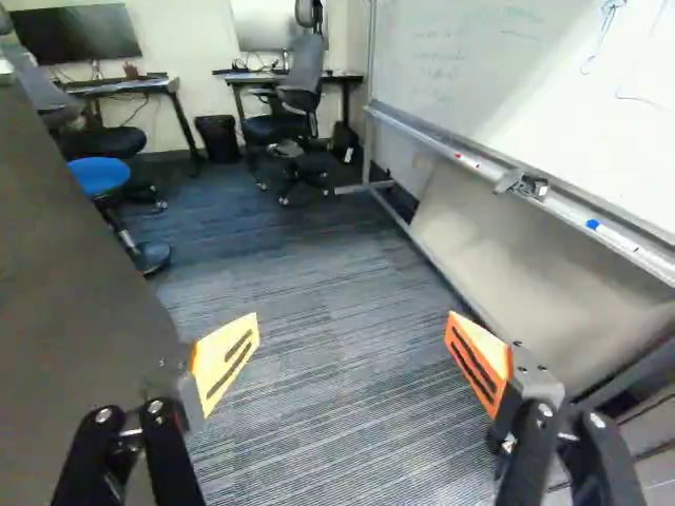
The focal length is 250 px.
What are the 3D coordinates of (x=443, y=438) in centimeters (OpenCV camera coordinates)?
(33.4, 60.3, 85.2)

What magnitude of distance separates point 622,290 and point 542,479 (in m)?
0.976

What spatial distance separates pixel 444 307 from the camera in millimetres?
1274

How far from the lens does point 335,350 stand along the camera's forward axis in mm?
1083

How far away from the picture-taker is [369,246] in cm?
162.6

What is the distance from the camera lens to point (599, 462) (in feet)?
0.270

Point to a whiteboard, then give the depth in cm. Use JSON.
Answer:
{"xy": [496, 63], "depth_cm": 79.3}

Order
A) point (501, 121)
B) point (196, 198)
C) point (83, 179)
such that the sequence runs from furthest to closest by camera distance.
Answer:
point (196, 198) > point (83, 179) > point (501, 121)

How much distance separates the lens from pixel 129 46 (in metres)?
1.999

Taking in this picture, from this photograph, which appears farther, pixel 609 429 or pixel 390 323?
pixel 390 323

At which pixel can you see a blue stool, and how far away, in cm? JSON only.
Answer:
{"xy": [98, 175], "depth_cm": 107.2}

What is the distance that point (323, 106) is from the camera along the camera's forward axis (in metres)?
2.794

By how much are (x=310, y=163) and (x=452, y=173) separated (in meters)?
1.648

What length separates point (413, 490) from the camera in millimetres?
750

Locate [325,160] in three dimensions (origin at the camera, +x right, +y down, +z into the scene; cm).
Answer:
(-22.4, -109.2, 268.8)

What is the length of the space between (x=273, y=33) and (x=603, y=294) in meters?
2.958

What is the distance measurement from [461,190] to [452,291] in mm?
528

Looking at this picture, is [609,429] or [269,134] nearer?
[609,429]

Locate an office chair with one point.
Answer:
[301,85]

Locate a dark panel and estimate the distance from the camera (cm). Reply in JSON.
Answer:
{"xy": [69, 254], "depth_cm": 56.0}

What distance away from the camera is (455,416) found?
0.900 metres
